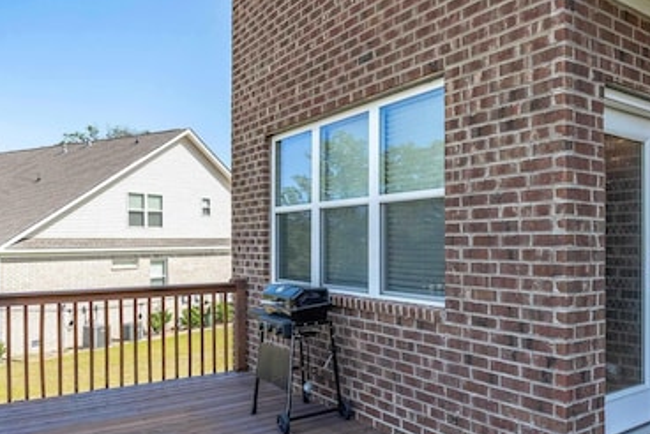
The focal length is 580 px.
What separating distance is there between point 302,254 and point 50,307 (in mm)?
11571

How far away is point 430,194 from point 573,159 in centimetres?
110

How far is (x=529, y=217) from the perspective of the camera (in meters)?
2.77

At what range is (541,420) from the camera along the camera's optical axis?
2645mm

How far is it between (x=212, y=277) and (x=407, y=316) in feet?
53.0

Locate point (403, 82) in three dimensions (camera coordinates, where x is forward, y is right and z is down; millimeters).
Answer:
(3724, 516, -865)

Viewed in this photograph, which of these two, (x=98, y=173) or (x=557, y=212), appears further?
(x=98, y=173)

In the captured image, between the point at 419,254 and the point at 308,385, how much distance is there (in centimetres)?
164

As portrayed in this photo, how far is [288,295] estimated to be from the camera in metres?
4.16

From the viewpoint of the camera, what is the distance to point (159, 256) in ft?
58.7

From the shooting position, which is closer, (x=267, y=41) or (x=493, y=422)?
(x=493, y=422)

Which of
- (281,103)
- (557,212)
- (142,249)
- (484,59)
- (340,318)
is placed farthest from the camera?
(142,249)

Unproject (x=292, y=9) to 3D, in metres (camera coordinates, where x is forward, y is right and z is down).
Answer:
(5.16, -0.25, -1.77)

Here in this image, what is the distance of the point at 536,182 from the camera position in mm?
2737

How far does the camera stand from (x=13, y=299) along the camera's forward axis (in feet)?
16.7

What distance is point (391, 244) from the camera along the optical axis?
4003 mm

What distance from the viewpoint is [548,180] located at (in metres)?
2.67

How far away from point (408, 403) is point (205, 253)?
15.7m

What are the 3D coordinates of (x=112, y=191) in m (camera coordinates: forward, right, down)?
(17.27, -5.77, -0.67)

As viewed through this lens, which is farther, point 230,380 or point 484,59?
point 230,380

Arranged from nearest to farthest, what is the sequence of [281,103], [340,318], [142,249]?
1. [340,318]
2. [281,103]
3. [142,249]

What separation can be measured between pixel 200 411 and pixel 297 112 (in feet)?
8.25

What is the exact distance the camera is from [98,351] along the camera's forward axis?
1511 cm
